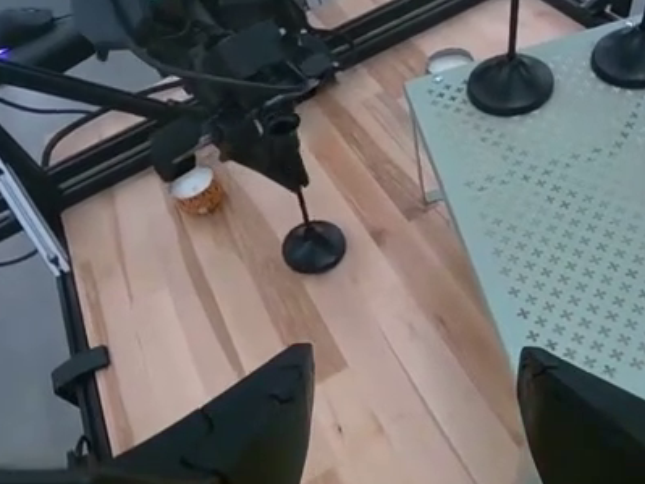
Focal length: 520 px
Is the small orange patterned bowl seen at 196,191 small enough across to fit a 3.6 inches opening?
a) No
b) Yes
b
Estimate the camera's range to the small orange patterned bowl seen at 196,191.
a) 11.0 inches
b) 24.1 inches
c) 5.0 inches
b
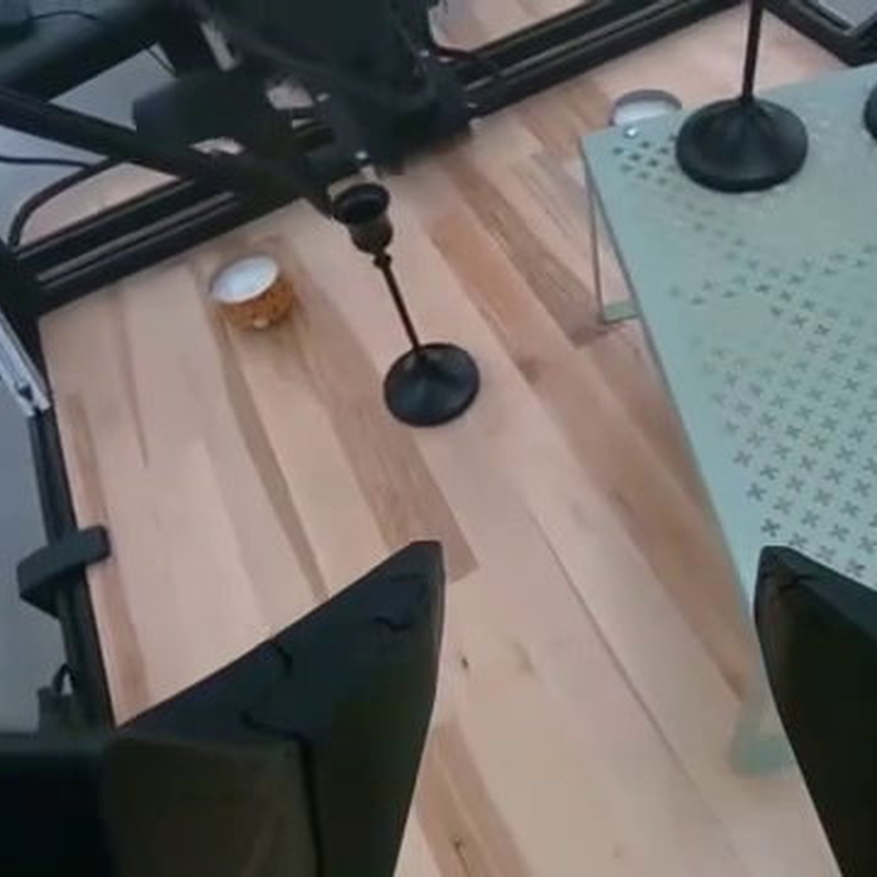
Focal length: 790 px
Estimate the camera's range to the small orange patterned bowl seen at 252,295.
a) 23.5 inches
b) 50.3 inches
a
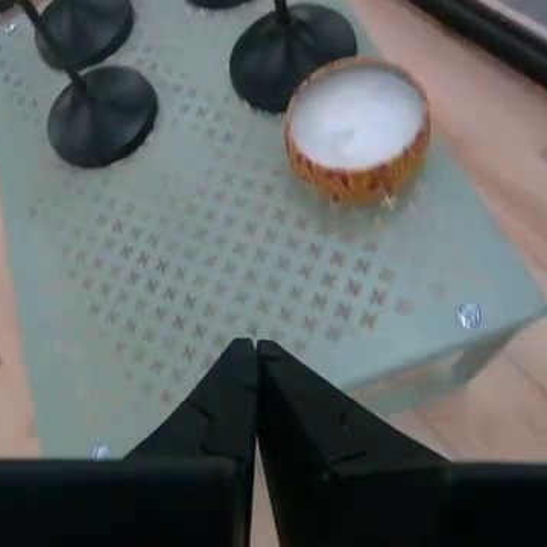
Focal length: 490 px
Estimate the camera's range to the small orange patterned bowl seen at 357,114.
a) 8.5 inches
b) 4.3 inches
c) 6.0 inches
a
